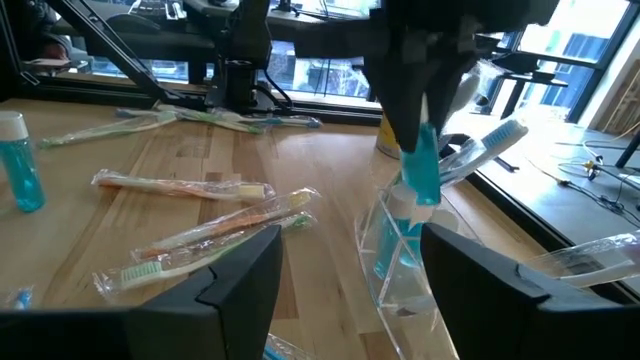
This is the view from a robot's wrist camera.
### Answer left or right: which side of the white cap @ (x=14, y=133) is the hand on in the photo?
right

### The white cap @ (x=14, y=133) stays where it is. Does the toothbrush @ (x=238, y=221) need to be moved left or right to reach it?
left

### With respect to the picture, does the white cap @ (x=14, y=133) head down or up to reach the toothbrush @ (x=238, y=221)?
down

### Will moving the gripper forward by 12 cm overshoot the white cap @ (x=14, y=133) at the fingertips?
no

